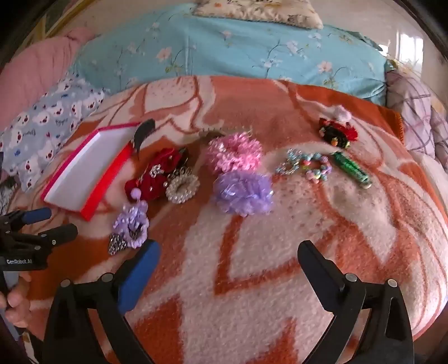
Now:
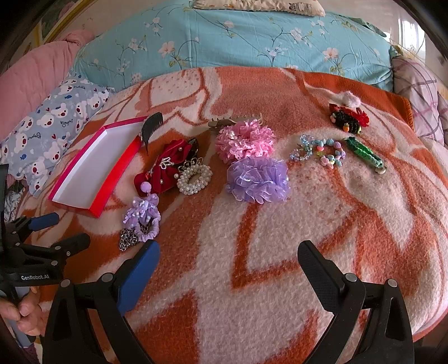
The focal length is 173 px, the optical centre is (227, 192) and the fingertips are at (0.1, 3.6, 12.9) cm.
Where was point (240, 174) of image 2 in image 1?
[225, 188]
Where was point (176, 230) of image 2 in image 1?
[164, 237]
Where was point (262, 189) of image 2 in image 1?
[245, 203]
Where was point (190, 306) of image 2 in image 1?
[175, 310]
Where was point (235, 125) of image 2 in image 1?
[224, 137]
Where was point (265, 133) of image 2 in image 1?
[253, 147]
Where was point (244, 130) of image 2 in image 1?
[232, 143]
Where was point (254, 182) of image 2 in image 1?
[238, 196]
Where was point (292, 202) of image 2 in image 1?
[275, 215]
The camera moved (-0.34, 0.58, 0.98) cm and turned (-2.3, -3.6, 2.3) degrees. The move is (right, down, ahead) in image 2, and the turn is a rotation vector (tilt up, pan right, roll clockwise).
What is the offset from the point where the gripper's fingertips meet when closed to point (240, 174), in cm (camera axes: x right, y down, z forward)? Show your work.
Match in image 1: (225, 188)
Lens distortion: small
Without the rotation = (225, 188) rotated by (2.3, 3.6, -2.3) degrees = (236, 181)
Disparity in y = 181 - 174 = 7 px, too small to triangulate
Depth by eye: about 18.3 cm
Right of the camera = (x - centre x) * depth / focal length = (240 - 227) * 18.3 / 173 = 1.4 cm
Down from the camera = (y - centre y) * depth / focal length = (174 - 192) * 18.3 / 173 = -1.9 cm
From the fingertips = (right, down, depth) - fingertips = (1.4, -1.9, 18.3) - (0.1, 3.6, 12.9) = (1.3, -5.5, 5.4) cm
Would the fingertips close on that exact spot? no
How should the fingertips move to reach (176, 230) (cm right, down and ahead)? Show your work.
Match in image 1: (164, 237)
Lens distortion: small
Without the rotation = (164, 237) rotated by (2.3, 3.6, -2.3) degrees = (178, 231)
Disparity in x = 178 - 176 = 2 px, too small to triangulate
Depth by eye: about 18.9 cm
Right of the camera: about -5.8 cm
Down from the camera: about 4.4 cm
From the fingertips = (right, down, depth) - fingertips = (-5.8, 4.4, 18.9) - (0.1, 3.6, 12.9) = (-5.9, 0.8, 6.0) cm
Would the fingertips close on that exact spot? no
